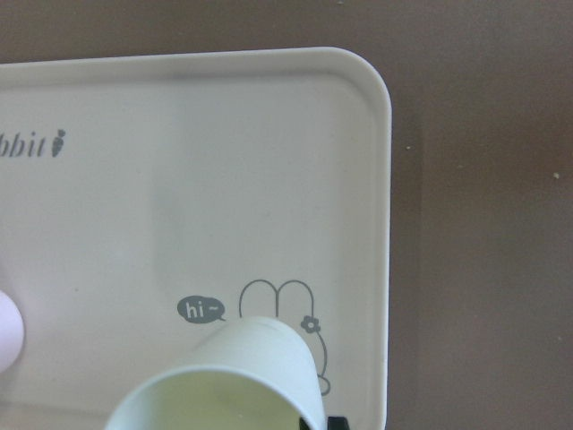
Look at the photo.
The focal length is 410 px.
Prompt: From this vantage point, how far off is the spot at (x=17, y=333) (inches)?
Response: About 9.8 in.

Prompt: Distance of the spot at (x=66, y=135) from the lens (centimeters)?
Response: About 24.8 cm.

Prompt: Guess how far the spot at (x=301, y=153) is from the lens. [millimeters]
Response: About 224 mm.

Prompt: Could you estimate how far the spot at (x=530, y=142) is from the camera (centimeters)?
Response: About 20.6 cm.

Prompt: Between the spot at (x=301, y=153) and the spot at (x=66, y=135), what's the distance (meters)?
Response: About 0.143 m.

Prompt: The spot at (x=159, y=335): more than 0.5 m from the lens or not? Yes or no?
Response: No.

